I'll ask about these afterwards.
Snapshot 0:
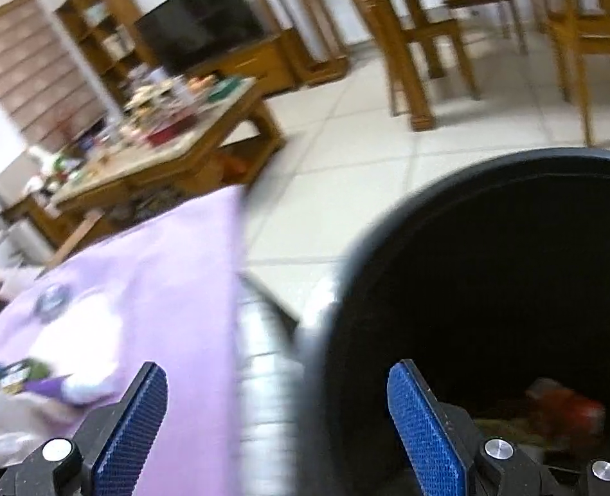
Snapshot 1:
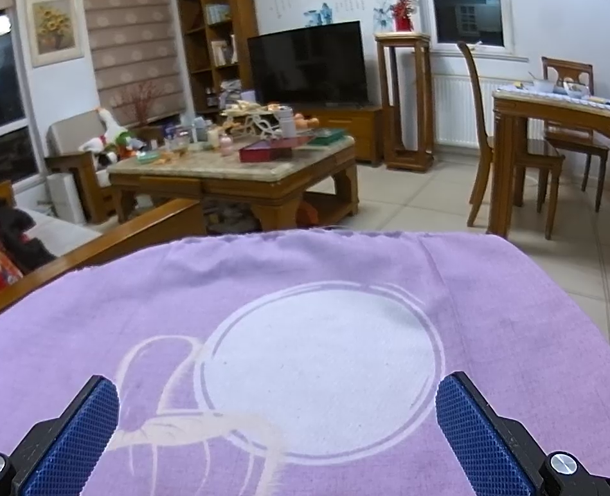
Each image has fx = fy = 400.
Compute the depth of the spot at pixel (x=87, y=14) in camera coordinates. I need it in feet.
~9.7 ft
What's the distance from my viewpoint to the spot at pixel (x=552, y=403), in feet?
~0.5 ft
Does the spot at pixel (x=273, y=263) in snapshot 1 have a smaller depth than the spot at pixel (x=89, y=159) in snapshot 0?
yes
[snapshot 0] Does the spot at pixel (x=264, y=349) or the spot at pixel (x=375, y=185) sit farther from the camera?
the spot at pixel (x=375, y=185)
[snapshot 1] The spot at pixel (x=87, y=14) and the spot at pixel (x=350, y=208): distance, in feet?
~10.4 ft
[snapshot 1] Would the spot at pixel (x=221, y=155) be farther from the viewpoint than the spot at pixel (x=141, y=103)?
no
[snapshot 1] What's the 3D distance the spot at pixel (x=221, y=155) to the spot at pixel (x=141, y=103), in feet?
~7.0 ft
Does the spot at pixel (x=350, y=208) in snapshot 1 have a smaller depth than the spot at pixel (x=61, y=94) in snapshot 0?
yes
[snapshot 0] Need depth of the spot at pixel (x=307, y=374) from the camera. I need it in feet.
~0.6 ft
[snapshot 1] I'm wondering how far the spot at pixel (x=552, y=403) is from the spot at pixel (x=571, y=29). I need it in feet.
~11.0 ft
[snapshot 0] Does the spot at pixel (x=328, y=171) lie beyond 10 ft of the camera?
no
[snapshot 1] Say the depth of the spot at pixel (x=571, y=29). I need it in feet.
~7.3 ft
